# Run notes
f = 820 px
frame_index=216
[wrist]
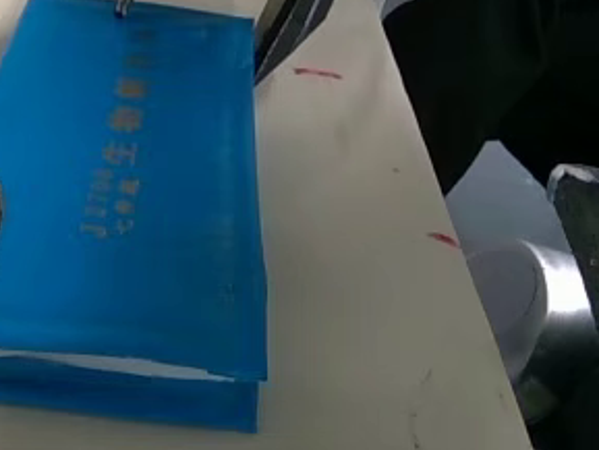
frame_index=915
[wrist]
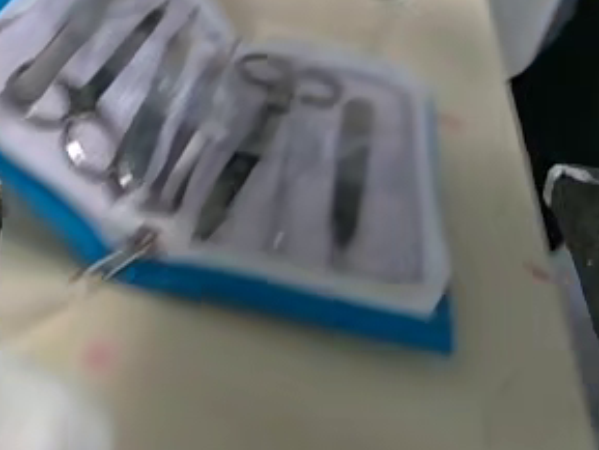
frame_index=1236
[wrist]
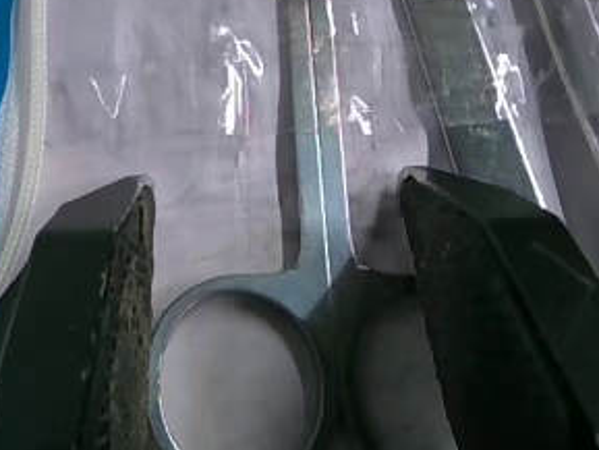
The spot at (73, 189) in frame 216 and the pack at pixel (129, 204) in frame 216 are 16 mm apart.
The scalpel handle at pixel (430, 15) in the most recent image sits 117 mm from the camera.
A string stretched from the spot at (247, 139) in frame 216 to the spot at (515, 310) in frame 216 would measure 213 mm.
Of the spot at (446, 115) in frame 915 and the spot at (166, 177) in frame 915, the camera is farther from the spot at (446, 115) in frame 915.
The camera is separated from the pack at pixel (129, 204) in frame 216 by 215 mm.
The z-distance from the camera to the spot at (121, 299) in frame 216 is 189 mm.
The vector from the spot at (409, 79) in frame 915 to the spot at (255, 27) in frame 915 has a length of 76 mm.
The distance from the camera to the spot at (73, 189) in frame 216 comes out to 215 mm.
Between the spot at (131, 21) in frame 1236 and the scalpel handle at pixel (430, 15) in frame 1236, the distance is 44 mm.
